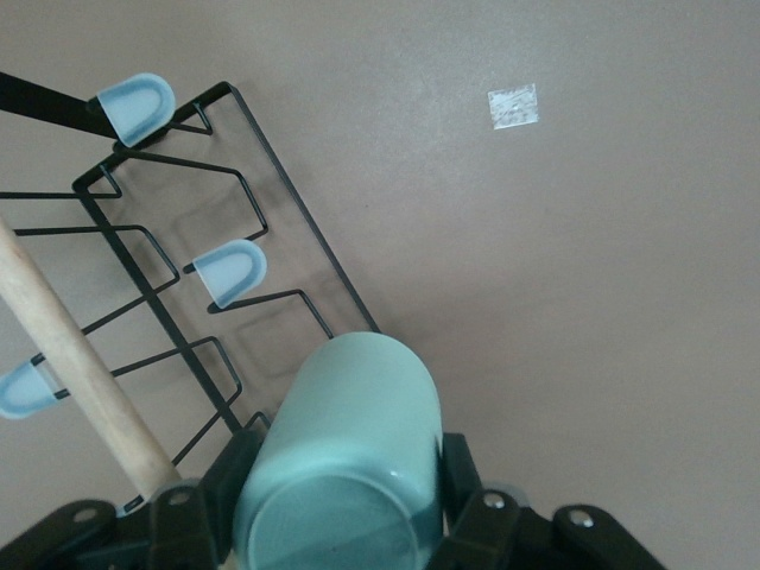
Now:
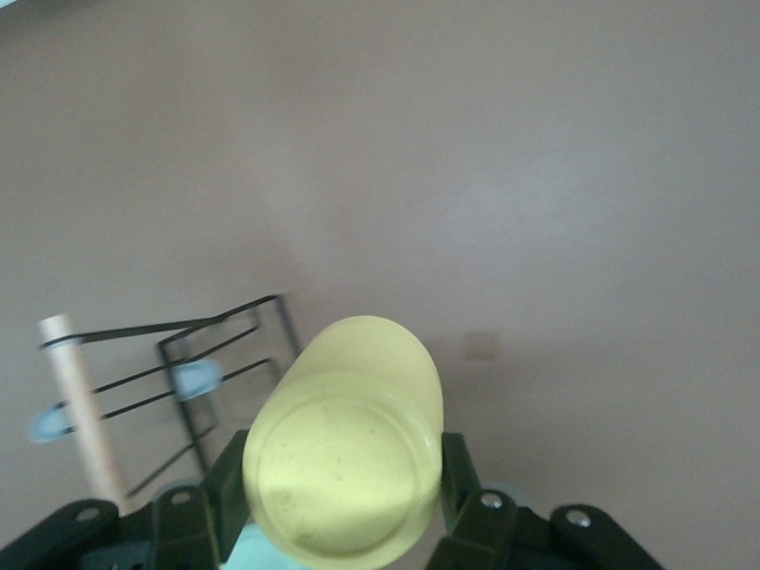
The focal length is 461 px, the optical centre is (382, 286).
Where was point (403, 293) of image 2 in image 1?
[401, 55]
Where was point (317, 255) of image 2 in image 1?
[277, 21]
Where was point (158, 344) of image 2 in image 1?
[79, 186]
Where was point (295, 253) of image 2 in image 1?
[245, 23]
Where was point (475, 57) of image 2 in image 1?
out of view
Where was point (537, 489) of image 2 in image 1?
[596, 275]
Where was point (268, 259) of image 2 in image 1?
[209, 38]
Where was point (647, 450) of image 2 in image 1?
[721, 203]
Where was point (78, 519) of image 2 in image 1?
on the gripper
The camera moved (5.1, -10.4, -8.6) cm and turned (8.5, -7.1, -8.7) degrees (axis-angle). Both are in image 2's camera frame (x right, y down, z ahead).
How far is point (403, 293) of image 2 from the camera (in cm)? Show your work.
Match in image 1: (401, 55)
Lens distortion: small
Without the rotation = (401, 55) rotated by (-8.5, 7.1, 8.7) degrees = (484, 141)
Shift in y = 141 - 293 = -152 px
Pixels from centre = 141 - 286 = -145 px
Depth = (focal length * move down - pixels from centre * move ahead) / shift = (461 * (-10.4) - (-145) * (-8.6)) / (-152) = (-4794.4 - 1247) / (-152) = -6041.4 / (-152) = 39.7 cm
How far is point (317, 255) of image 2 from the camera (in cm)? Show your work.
Match in image 1: (277, 21)
Lens distortion: small
Without the rotation = (277, 21) rotated by (-8.5, 7.1, 8.7) degrees = (373, 101)
Shift in y = 101 - 255 = -154 px
Pixels from centre = 101 - 286 = -185 px
Depth = (focal length * move down - pixels from centre * move ahead) / shift = (461 * (-10.4) - (-185) * (-8.6)) / (-154) = (-4794.4 - 1591) / (-154) = -6385.4 / (-154) = 41.5 cm
